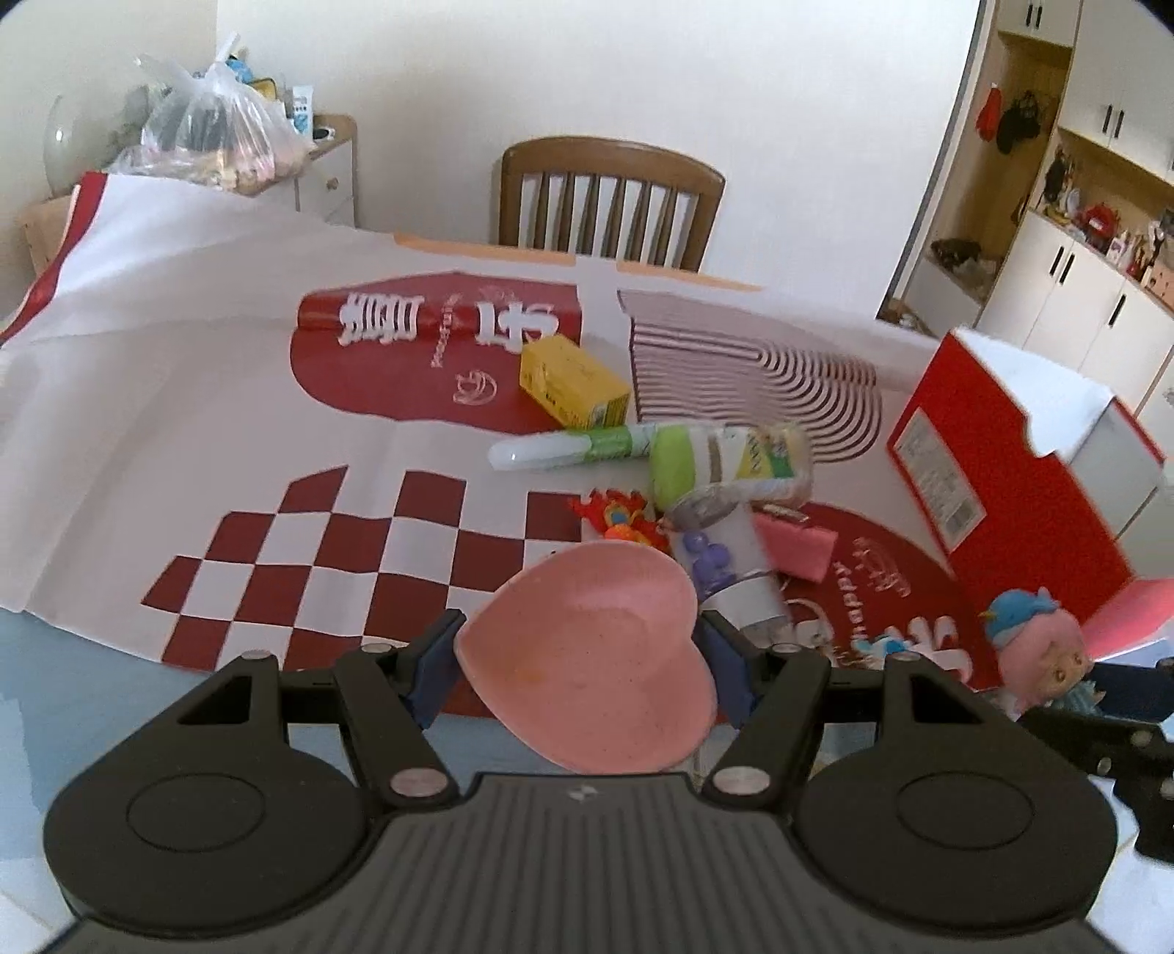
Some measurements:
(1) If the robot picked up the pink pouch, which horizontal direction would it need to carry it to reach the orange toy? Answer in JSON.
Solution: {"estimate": "left"}
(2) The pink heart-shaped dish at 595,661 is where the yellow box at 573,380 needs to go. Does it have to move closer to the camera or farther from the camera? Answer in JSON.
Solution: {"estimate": "closer"}
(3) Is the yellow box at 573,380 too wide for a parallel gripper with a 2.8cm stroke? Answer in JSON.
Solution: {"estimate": true}
